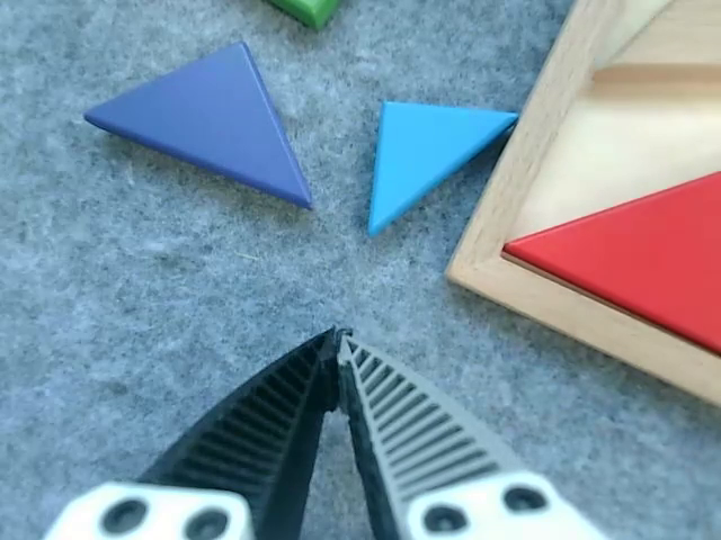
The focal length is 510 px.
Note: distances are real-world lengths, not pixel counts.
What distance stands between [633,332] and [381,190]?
6.9 cm

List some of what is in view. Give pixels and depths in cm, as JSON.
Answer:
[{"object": "dark blue triangle", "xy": [208, 118], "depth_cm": 13.0}, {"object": "red triangle", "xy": [631, 241], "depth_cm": 12.1}, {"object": "square wooden tray", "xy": [530, 203], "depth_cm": 12.8}, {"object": "light blue triangle", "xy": [423, 152], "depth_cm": 12.6}]

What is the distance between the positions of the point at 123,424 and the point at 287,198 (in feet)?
0.242

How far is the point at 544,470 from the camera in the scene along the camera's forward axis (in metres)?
0.127

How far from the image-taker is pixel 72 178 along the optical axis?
14.1cm

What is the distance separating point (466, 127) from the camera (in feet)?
0.411

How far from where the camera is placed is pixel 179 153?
130 millimetres

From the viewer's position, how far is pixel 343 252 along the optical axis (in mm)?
134

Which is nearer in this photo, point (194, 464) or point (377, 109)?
point (194, 464)

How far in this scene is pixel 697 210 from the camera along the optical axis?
12.0 centimetres

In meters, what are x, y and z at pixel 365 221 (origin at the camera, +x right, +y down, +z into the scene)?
(0.002, -0.013, 0.135)

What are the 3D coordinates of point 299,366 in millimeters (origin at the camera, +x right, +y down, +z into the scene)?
(-13, 22, 114)

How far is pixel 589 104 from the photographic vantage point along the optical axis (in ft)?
0.425

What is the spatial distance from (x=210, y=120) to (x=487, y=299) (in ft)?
0.277

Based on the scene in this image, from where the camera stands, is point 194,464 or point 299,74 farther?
point 299,74

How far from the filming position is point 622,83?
0.129m

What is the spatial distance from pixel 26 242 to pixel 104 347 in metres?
0.037
